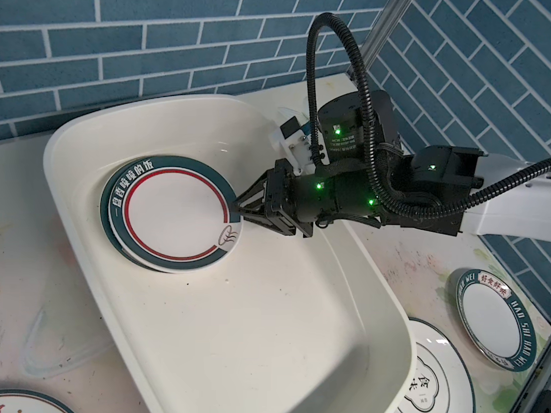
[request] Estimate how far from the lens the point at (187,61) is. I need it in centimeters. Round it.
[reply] Its depth is about 58 cm.
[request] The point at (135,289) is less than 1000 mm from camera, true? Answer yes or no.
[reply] yes
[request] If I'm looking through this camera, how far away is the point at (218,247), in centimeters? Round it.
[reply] Approximately 46 cm.
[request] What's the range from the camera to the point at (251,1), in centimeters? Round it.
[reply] That's 58 cm.
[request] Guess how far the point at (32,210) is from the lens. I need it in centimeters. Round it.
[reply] The depth is 42 cm.
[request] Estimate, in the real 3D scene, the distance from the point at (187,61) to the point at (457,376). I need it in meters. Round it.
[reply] Around 0.65 m, point to point.
